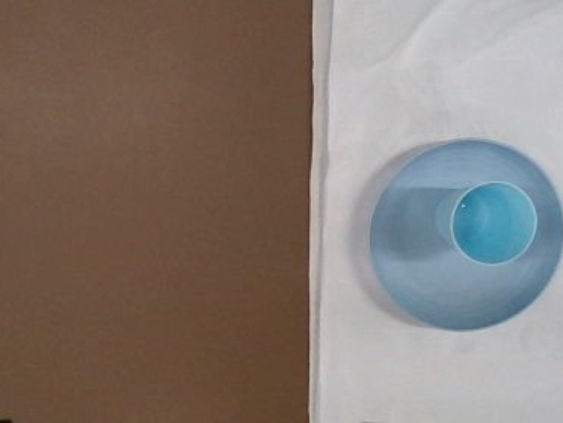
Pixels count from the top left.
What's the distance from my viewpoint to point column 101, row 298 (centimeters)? In camera coordinates, point column 101, row 298 has a depth of 62.8 cm.
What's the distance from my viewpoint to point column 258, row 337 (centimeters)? In camera coordinates, point column 258, row 337 has a depth of 63.9 cm.
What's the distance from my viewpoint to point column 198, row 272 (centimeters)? In camera coordinates, point column 198, row 272 has a depth of 62.9 cm.
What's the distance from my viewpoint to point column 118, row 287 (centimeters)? In camera coordinates, point column 118, row 287 has a depth of 62.7 cm.
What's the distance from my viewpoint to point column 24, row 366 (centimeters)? In camera coordinates, point column 24, row 366 has a depth of 63.1 cm.
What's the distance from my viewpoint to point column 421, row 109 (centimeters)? In camera coordinates, point column 421, row 109 has a depth of 62.0 cm.
